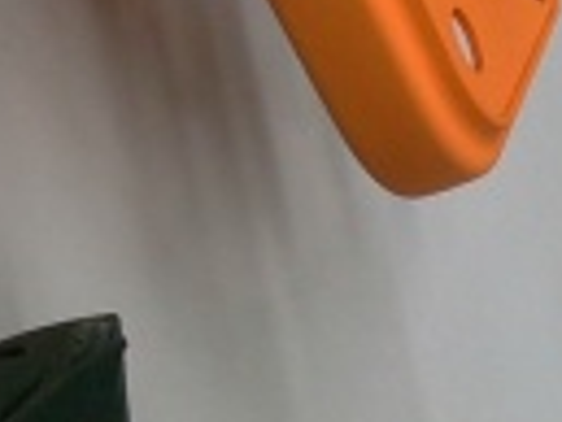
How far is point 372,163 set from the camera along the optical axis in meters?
0.109

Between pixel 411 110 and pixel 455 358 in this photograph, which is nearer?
pixel 411 110

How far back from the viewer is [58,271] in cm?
14.3

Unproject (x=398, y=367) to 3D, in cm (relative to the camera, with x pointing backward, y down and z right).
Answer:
(-19.0, 3.2, 2.4)

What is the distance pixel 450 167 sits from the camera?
0.354 ft

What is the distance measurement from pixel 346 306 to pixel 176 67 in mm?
54

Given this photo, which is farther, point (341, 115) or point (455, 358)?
point (455, 358)

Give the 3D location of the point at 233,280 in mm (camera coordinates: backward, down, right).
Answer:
(-166, 12, -7)

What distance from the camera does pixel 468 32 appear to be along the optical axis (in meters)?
0.114

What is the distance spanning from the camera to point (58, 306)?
5.59 inches

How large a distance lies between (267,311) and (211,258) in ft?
0.047

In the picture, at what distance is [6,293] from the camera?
137mm

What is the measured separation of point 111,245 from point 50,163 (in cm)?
1.5

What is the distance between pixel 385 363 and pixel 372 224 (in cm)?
2.9

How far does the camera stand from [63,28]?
15.7cm

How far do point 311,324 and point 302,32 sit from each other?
83 mm

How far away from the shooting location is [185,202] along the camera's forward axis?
16.4 cm

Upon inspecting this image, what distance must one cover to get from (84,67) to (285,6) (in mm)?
62

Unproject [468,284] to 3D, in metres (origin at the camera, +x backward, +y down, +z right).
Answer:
(-0.215, 0.017, 0.043)

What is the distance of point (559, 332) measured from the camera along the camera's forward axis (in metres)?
0.241
